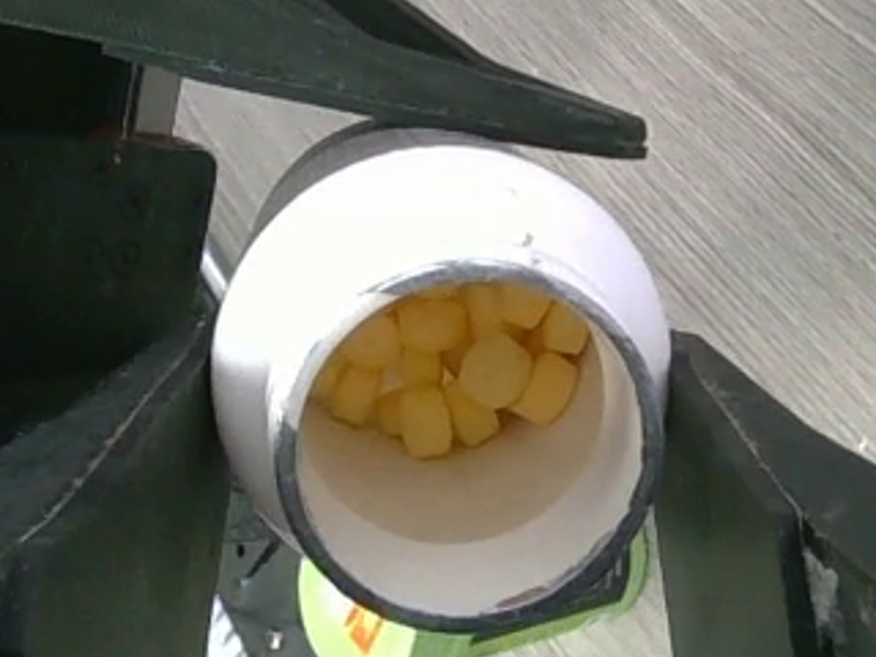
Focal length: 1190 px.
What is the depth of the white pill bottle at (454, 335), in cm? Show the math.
True span ≈ 4.8 cm
Endpoints: (376, 610), (507, 152)
Span in pixels = √((507 - 376)² + (610 - 152)²) = 476 px
Distance from the camera = focal length × true span / span in pixels = 1190 × 4.8 / 476 = 12.0 cm
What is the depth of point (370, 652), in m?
0.322
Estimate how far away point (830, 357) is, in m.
0.349
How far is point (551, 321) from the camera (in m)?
0.129
